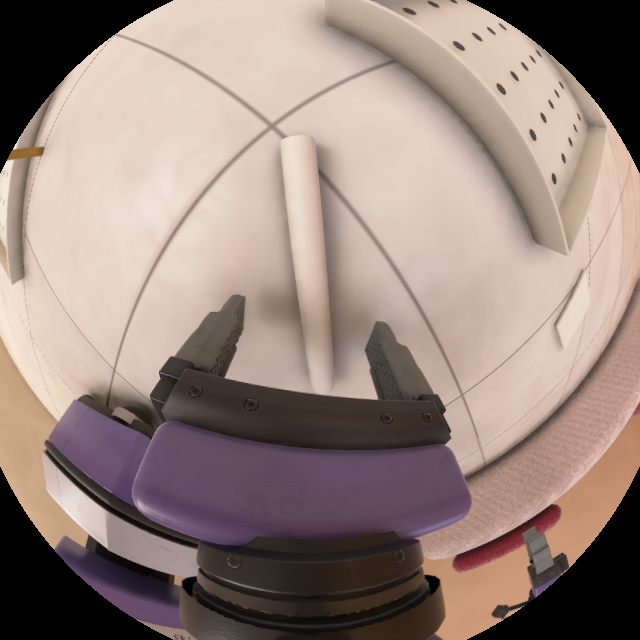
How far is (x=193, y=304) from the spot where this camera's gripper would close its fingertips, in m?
0.105

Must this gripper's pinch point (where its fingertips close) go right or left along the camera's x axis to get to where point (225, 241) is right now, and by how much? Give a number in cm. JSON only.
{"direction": "left", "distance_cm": 6.2}

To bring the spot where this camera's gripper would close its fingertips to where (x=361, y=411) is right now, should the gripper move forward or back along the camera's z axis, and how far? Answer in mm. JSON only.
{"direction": "back", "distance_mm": 90}

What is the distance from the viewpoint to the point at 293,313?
0.558ft

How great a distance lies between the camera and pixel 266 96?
8.6 cm

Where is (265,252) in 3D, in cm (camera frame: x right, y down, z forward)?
(-4.0, -4.9, 14.5)

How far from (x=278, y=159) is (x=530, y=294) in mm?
298

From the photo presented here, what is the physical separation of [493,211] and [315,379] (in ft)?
0.731

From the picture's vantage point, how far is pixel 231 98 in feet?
0.272

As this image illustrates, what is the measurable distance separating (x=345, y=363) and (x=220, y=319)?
0.416 feet

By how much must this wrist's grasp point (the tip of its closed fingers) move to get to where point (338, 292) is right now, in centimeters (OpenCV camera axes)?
(2.2, -2.5, 0.9)

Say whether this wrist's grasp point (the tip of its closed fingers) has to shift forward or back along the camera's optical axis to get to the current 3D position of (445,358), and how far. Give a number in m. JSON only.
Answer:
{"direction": "forward", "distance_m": 0.048}

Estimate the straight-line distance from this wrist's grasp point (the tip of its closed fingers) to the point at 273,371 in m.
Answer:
0.076

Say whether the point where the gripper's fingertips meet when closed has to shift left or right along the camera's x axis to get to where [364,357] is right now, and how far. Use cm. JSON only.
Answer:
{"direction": "right", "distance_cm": 5.0}

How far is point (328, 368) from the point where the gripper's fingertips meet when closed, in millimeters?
45

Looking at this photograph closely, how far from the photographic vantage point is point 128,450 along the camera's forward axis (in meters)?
0.155

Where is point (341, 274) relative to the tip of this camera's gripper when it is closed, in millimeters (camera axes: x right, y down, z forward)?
(24, -38, 2)

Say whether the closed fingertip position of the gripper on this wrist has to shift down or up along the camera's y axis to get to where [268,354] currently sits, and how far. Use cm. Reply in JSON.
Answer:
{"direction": "down", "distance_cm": 2.8}

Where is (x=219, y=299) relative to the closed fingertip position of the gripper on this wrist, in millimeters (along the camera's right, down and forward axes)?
(-75, -21, 8)

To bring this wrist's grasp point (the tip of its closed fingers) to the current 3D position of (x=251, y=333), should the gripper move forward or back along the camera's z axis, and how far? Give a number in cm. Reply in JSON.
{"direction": "forward", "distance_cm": 2.5}
